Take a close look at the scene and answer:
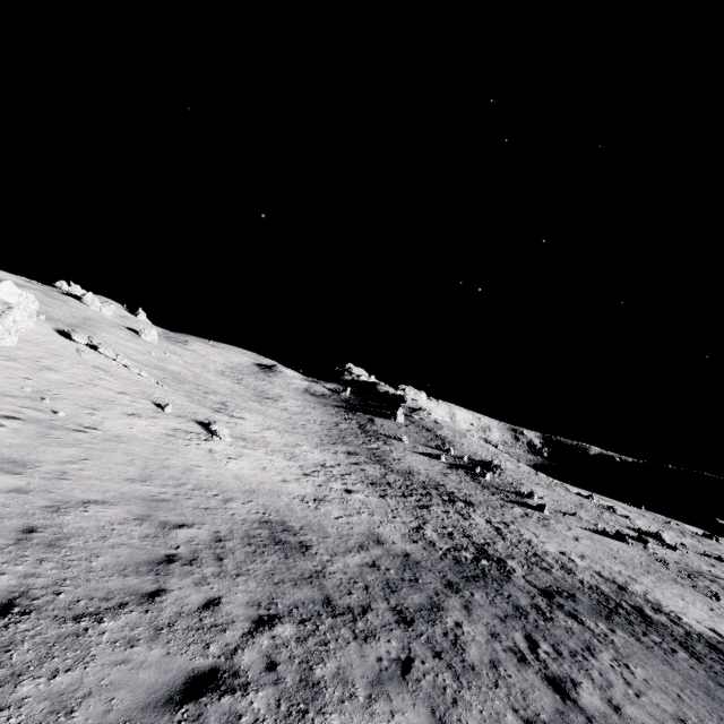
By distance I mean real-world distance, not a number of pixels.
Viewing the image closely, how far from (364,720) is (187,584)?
451cm

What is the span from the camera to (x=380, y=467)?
37875 millimetres

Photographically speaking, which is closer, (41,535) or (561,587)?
(41,535)

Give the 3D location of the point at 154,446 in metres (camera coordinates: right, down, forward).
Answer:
(-9.85, 4.00, 17.17)

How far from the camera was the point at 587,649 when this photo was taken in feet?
36.0

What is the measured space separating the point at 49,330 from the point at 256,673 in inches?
1051

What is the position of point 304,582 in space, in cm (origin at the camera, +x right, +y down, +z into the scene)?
(-157, 606, 997)

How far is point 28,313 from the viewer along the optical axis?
69.0 ft

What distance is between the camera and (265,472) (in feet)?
69.8

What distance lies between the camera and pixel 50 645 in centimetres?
505

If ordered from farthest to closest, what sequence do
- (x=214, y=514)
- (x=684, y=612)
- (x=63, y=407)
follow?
(x=684, y=612) > (x=63, y=407) > (x=214, y=514)

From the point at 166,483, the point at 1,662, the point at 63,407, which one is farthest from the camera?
the point at 63,407

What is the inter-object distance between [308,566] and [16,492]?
308 inches

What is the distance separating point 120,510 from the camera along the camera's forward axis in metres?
10.3

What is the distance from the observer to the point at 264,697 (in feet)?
17.7

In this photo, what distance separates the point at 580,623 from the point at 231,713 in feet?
44.7

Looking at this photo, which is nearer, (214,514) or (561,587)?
(214,514)

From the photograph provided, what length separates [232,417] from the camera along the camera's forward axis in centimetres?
3406

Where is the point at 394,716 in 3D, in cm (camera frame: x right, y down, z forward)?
(52, 570, 582)

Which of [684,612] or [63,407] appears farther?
[684,612]

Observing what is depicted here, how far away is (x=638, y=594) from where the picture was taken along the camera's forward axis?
2022 centimetres

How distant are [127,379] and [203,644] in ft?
73.5

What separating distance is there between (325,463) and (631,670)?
23.5m
